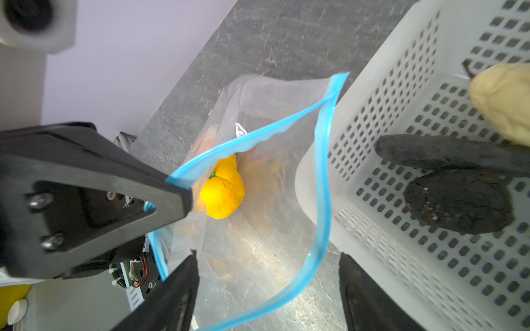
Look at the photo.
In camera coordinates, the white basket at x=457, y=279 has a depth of 18.9 centimeters.
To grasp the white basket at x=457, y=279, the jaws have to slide right.
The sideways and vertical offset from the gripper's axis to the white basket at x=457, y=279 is 19.4 centimeters to the right and 10.1 centimeters down.
